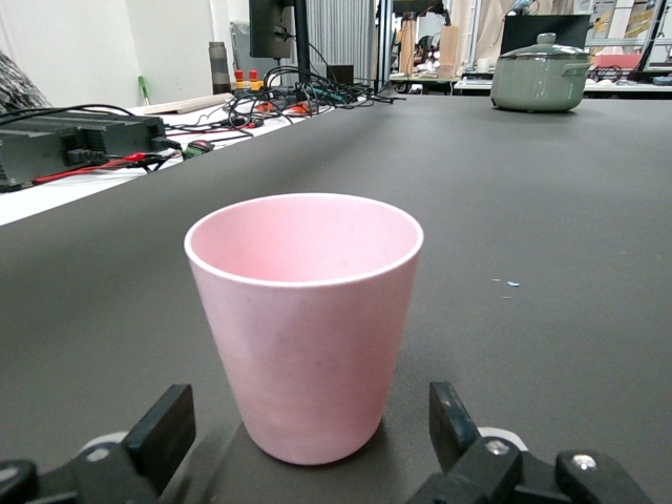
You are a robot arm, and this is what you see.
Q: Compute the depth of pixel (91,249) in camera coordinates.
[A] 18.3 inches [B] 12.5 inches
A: B
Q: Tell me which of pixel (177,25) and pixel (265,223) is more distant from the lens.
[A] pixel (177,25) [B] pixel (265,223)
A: A
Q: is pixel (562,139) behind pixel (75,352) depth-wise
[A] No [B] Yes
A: B
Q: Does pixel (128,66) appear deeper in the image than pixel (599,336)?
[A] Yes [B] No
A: A
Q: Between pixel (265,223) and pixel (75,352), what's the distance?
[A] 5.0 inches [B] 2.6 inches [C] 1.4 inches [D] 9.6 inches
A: A
